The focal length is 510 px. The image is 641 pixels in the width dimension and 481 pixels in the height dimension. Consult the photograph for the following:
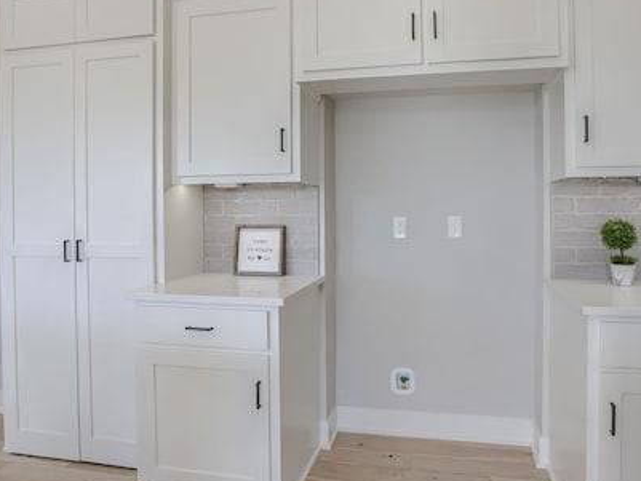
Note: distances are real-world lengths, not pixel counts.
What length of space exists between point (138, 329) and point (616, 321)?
188 centimetres

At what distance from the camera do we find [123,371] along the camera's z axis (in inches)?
97.6

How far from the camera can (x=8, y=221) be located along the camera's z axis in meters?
2.60

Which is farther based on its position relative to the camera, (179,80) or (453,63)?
(179,80)

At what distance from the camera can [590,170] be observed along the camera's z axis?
206cm

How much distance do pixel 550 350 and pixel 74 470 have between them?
2358 mm

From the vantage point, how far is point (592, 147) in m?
2.04

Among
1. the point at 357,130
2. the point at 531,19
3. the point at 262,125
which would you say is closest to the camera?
the point at 531,19

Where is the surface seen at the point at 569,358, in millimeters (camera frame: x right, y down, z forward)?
(1007, 475, 2056)

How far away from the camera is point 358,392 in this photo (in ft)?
9.41

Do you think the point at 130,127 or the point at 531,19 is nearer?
the point at 531,19

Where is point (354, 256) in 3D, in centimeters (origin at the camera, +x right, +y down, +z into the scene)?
(19, 9, 283)

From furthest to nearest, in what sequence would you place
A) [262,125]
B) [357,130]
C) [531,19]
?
[357,130] → [262,125] → [531,19]

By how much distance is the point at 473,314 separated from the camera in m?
2.71

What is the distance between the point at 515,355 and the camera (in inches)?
106

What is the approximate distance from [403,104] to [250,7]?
3.05ft

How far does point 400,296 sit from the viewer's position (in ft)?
9.14

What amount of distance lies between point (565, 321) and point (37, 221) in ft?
8.30

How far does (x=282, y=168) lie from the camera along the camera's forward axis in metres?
2.34

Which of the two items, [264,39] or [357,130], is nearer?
[264,39]

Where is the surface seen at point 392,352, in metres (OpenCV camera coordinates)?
(0.40, 0.61, 2.81)

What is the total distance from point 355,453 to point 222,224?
1398 mm

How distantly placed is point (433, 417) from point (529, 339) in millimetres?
665
